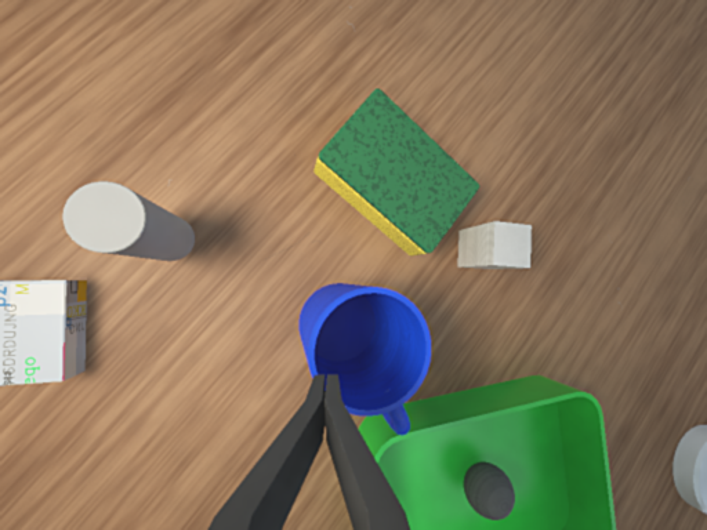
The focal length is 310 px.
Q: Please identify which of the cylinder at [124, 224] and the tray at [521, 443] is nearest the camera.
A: The cylinder.
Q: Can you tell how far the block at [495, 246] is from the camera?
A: Approximately 23.7 centimeters.
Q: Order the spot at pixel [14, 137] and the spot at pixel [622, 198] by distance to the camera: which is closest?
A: The spot at pixel [14, 137].
